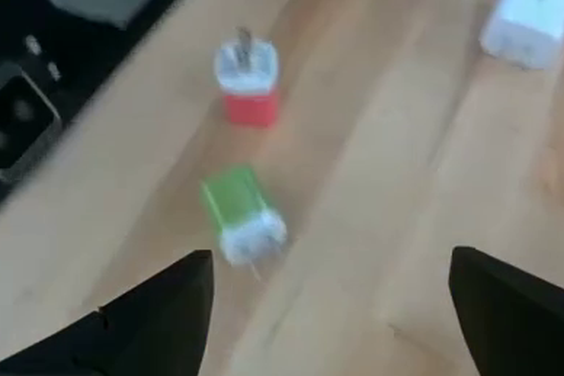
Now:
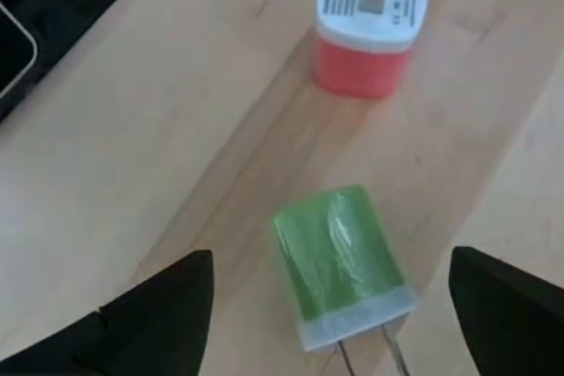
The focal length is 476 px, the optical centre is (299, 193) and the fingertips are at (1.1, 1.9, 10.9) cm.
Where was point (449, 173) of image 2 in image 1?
[313, 162]
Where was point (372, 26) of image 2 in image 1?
[249, 82]
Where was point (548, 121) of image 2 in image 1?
[370, 127]
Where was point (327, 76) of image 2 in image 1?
[232, 115]
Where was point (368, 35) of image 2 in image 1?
[247, 86]
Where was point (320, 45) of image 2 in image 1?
[224, 97]
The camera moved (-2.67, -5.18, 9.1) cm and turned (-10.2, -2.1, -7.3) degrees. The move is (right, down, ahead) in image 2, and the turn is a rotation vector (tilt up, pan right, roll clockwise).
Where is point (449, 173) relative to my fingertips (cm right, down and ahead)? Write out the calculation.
In image 1: (313, 162)
Lens distortion: small
With the camera's turn undone = (313, 162) rotated by (10.2, 2.1, 7.3) degrees = (341, 78)
Disparity in x = 341 - 449 = -108 px
Pixels from centre = 341 - 299 = 42 px
Depth = (focal length * move right - pixels from centre * move ahead) / disparity = (476 * (-2.67) - 42 * 9.1) / (-108) = (-1270.92 - 382.2) / (-108) = -1653.12 / (-108) = 15.3 cm
Right of the camera = (x - centre x) * depth / focal length = (449 - 299) * 15.3 / 476 = 4.8 cm
Down from the camera = (y - centre y) * depth / focal length = (173 - 193) * 15.3 / 476 = -0.6 cm
Offset = (right, down, depth) - fingertips = (4.8, -0.6, 15.3) - (1.1, 1.9, 10.9) = (3.7, -2.5, 4.4) cm
Is that point where the fingertips would close? no
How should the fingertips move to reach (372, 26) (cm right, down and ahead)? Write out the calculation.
In image 1: (249, 82)
Lens distortion: small
With the camera's turn undone = (249, 82) rotated by (10.2, 2.1, 7.3) degrees = (285, -16)
Disparity in x = 285 - 372 = -87 px
Pixels from centre = 285 - 299 = -14 px
Depth = (focal length * move right - pixels from centre * move ahead) / disparity = (476 * (-2.67) - (-14) * 9.1) / (-87) = (-1270.92 - (-127.4)) / (-87) = -1143.52 / (-87) = 13.1 cm
Right of the camera = (x - centre x) * depth / focal length = (372 - 299) * 13.1 / 476 = 2.0 cm
Down from the camera = (y - centre y) * depth / focal length = (26 - 193) * 13.1 / 476 = -4.6 cm
Offset = (right, down, depth) - fingertips = (2.0, -4.6, 13.1) - (1.1, 1.9, 10.9) = (0.9, -6.5, 2.2) cm
Is that point where the fingertips would close? no
